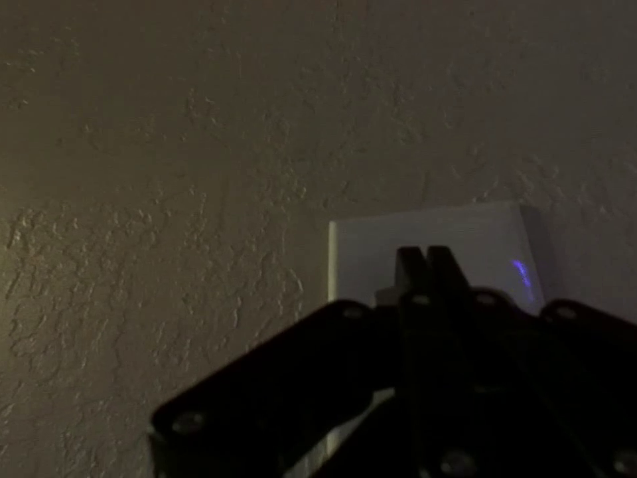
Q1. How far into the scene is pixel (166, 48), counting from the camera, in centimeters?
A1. 33 centimeters.

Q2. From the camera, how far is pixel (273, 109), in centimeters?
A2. 27 centimeters.

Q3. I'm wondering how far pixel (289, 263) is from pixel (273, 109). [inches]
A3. 4 inches.

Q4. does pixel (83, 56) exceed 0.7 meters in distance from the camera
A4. No.

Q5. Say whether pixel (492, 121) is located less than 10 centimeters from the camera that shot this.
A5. No.

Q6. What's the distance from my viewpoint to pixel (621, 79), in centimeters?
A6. 23 centimeters.

